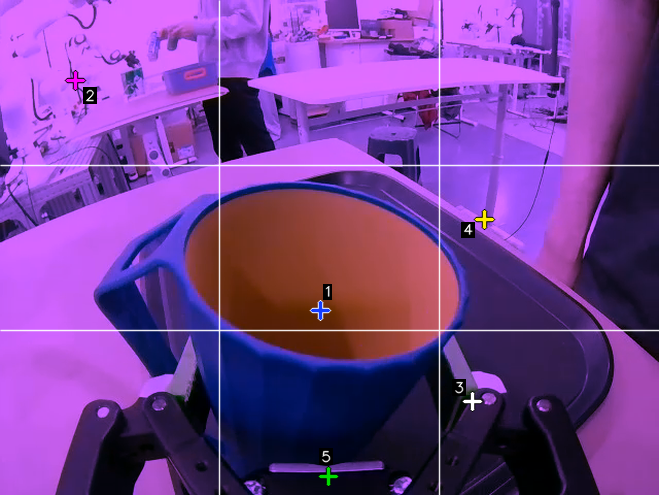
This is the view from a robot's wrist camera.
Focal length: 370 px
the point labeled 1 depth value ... 6 inches.
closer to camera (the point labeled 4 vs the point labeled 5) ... The point labeled 5.
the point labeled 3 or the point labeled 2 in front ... The point labeled 3.
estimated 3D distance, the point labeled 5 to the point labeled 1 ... 3 inches.
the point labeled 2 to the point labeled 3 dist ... 151 inches.
